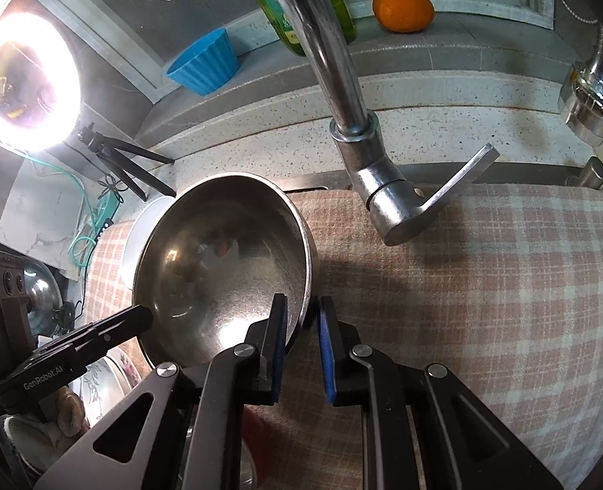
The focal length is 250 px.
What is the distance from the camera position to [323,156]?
0.29 metres

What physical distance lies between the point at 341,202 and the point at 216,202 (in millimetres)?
107

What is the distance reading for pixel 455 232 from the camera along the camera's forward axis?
0.17 meters

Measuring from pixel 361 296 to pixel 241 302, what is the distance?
9.0 cm

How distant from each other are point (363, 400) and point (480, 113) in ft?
1.07

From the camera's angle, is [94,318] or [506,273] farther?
[94,318]

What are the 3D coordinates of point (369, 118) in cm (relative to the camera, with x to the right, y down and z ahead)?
(4.4, -8.2, 14.3)

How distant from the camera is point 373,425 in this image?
0.164 ft

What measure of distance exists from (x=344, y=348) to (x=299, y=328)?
3.3 cm

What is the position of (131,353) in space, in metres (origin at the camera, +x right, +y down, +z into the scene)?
(-0.245, 0.158, 0.274)

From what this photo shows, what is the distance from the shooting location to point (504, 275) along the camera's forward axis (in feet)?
0.47

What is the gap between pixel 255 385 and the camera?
6.8cm

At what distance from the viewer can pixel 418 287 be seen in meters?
0.17

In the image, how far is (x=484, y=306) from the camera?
5.66 inches

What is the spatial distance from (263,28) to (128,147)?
0.30 metres

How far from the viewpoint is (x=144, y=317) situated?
0.477 ft

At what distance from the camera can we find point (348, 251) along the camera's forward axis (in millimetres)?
202

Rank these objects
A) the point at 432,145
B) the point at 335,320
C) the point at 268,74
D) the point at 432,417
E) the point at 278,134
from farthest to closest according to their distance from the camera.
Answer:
the point at 278,134 → the point at 268,74 → the point at 432,145 → the point at 335,320 → the point at 432,417

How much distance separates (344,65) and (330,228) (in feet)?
0.44

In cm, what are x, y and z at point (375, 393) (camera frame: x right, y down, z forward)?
(2.1, 4.3, 6.0)

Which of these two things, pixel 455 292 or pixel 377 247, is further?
pixel 377 247

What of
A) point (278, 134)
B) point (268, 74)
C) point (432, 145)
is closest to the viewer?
point (432, 145)

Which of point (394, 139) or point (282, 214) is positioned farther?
point (394, 139)
